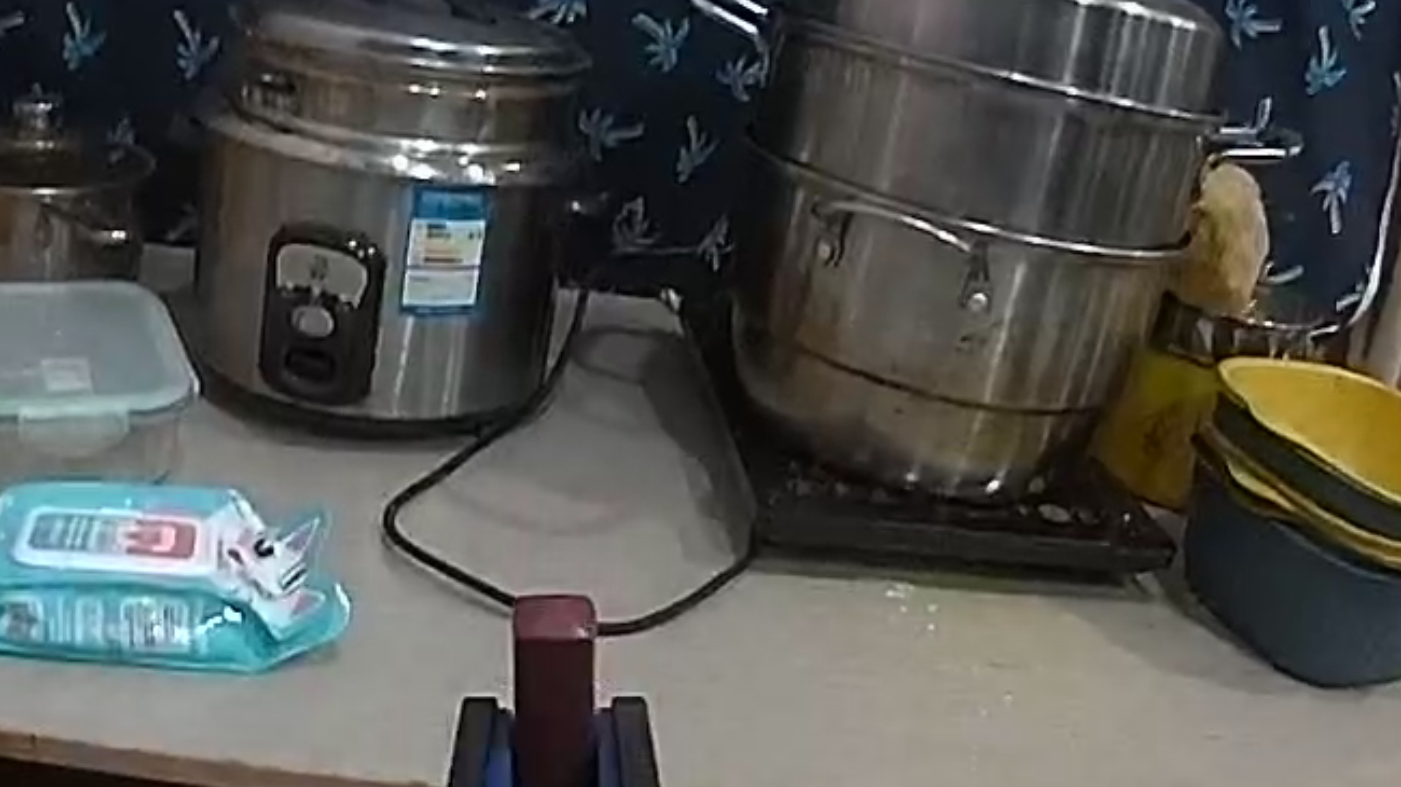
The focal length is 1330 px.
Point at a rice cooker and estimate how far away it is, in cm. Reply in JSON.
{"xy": [386, 240], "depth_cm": 76.7}
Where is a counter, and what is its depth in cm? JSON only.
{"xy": [981, 716], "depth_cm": 64.9}
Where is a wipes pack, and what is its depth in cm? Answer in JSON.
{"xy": [121, 576], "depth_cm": 57.6}
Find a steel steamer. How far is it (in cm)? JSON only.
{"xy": [981, 197], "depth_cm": 69.6}
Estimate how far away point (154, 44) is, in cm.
102.6
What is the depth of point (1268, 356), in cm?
88.9
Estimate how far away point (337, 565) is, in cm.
68.9
